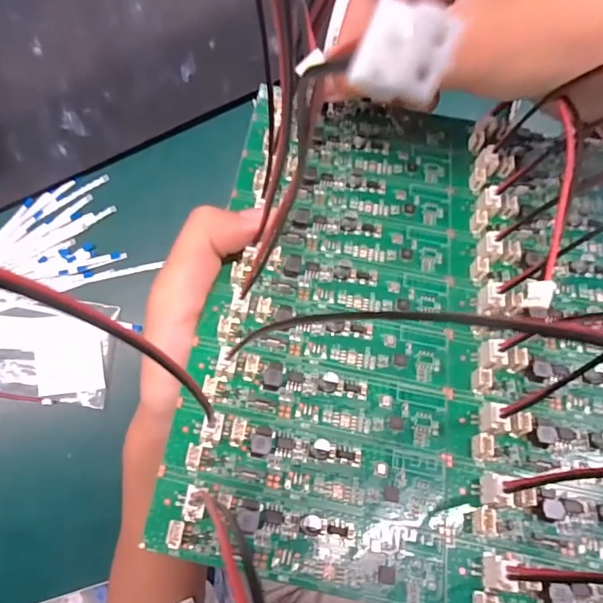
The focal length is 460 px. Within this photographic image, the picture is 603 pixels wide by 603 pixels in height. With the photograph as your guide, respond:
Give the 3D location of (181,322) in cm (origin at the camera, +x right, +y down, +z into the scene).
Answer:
(-4.1, 0.8, 15.0)

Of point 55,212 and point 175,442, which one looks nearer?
point 175,442

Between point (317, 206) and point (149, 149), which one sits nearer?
point (317, 206)

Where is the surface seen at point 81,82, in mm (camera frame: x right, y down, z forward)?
(-170, -165, 350)

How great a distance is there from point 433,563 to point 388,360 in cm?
6.3

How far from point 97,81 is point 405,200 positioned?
0.905 ft

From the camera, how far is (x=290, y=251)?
0.576 ft

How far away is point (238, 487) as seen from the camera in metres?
0.127

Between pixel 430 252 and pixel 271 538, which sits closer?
pixel 271 538

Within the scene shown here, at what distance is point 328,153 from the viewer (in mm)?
207

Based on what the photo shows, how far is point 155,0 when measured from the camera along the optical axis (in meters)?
0.361

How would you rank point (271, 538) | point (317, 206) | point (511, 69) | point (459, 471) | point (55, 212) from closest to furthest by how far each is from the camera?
point (271, 538) < point (459, 471) < point (511, 69) < point (317, 206) < point (55, 212)

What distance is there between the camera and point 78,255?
1.101 ft

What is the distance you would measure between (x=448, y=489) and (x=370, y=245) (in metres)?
0.090

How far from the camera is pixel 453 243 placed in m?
0.193

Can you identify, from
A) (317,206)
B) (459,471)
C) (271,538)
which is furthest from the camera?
(317,206)

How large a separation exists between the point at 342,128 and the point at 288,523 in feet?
0.542

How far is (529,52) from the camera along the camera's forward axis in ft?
0.551

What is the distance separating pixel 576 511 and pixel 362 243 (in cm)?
10.9

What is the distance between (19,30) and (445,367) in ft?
1.319

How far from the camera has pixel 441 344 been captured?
0.168m

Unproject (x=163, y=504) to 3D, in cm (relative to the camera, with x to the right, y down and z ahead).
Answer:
(-3.9, 5.8, 11.9)

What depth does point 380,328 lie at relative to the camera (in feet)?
0.548
